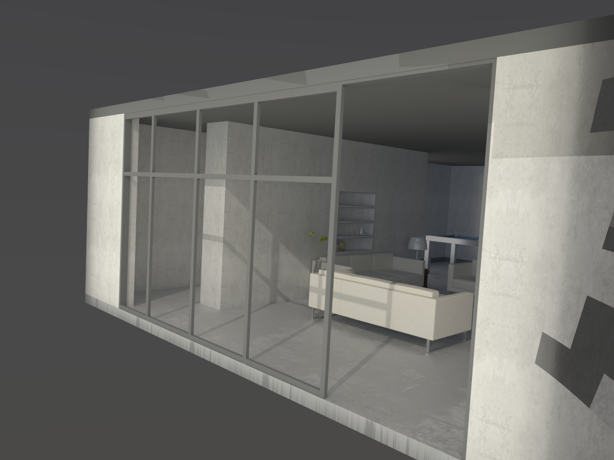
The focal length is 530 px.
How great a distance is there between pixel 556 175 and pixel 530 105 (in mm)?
436

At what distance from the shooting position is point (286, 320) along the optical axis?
6747 millimetres

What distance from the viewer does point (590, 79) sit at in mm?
2792

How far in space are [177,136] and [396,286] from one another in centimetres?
431

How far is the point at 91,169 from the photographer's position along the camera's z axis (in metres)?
7.47

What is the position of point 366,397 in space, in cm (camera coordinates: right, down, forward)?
(49, 136, 432)

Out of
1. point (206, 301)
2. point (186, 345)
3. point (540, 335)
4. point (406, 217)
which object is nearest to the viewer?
point (540, 335)

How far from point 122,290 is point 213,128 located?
2.45 metres

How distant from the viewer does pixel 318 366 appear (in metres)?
5.02

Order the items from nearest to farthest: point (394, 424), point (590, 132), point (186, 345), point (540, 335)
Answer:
point (590, 132)
point (540, 335)
point (394, 424)
point (186, 345)

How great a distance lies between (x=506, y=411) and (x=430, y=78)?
2.28 meters

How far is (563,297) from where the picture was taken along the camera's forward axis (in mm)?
2902

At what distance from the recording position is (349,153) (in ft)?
28.2

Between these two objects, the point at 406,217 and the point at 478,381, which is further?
the point at 406,217

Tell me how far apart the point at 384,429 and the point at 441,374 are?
139cm

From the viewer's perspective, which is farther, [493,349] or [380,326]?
[380,326]

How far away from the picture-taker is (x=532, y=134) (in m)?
3.01

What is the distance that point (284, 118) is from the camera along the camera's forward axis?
21.0 ft

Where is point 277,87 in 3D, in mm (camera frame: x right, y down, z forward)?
(-251, -1228, 4586)

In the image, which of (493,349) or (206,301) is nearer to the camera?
(493,349)

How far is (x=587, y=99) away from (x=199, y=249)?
22.4 feet

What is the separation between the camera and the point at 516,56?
10.1ft

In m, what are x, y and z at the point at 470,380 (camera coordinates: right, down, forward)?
(1.02, 0.94, 3.32)
